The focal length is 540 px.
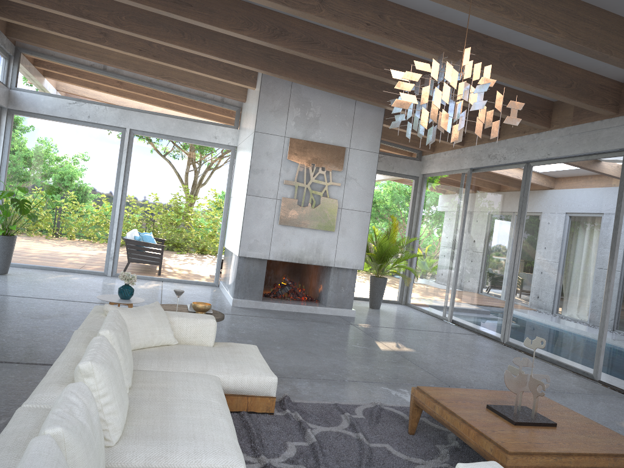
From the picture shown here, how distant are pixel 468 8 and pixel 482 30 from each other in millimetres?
1342

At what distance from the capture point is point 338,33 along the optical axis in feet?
21.7

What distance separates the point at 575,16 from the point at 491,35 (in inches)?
45.5

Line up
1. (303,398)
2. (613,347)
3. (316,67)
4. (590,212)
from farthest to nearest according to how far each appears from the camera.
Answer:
(613,347) > (316,67) > (590,212) > (303,398)

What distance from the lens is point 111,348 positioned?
104 inches

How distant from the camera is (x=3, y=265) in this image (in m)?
8.29

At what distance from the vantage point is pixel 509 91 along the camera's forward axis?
7275 millimetres

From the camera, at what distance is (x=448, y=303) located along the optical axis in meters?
9.63

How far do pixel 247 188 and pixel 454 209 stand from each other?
155 inches

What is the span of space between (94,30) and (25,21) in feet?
3.05

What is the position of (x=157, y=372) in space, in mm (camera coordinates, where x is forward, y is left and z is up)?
(3432, 981, -877)

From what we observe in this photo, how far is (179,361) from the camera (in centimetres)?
376

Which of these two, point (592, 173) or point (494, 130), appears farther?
point (592, 173)

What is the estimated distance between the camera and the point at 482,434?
3.00 metres

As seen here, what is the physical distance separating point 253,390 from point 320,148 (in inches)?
209

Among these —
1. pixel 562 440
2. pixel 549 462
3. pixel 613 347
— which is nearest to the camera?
pixel 549 462

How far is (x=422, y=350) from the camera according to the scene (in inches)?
269

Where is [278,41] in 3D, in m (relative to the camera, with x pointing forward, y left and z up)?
(6.44, 0.40, 2.30)

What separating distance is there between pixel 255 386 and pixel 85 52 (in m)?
7.44

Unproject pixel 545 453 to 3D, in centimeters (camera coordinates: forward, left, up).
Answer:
(283, -122, -115)

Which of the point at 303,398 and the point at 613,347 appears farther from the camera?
the point at 613,347

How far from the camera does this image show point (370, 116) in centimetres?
866

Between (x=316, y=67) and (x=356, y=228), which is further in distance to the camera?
(x=356, y=228)
